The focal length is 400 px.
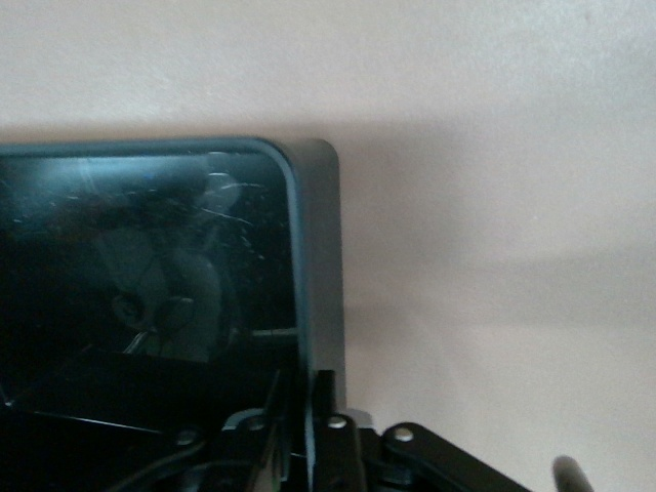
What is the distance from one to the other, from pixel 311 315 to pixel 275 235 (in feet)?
0.297

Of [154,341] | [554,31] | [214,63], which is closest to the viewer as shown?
[554,31]

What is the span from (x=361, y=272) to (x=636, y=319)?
0.470 ft

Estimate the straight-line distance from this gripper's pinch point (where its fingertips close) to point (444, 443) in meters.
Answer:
0.072

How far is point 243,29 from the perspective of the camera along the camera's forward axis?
0.638ft

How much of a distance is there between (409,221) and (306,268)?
9.4cm

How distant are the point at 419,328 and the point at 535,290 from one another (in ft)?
0.214

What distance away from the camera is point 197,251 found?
0.773 ft

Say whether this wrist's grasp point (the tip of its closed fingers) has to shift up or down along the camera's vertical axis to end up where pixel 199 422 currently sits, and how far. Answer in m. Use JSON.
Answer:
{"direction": "down", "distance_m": 0.064}

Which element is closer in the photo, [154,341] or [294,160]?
[294,160]

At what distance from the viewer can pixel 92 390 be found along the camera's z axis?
0.977 ft

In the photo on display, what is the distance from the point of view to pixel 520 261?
20.5cm

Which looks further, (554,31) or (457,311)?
(457,311)

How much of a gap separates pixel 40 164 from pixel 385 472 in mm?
251

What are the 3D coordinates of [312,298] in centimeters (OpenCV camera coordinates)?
(-0.6, 1.8, 13.9)

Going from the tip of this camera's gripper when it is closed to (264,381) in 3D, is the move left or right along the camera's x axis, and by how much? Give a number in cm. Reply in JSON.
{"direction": "left", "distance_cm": 3.1}

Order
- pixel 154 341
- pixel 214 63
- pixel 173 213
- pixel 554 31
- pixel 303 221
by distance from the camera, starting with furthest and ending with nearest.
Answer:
pixel 154 341, pixel 173 213, pixel 214 63, pixel 554 31, pixel 303 221

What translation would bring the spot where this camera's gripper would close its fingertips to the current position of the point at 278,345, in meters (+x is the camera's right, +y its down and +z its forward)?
(-0.021, 0.001, 0.080)

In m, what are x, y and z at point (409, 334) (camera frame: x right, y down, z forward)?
(0.046, 0.051, 0.232)

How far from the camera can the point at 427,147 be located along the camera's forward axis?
7.69 inches

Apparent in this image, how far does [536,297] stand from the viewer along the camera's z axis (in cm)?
20.9

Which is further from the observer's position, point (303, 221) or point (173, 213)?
point (173, 213)

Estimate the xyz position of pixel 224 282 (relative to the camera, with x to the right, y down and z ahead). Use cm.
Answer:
(-6.4, 2.1, 24.1)

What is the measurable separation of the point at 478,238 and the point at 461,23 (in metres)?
0.101

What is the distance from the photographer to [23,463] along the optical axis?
0.262 metres

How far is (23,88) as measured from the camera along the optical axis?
0.229 metres

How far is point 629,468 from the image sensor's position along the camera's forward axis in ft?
0.760
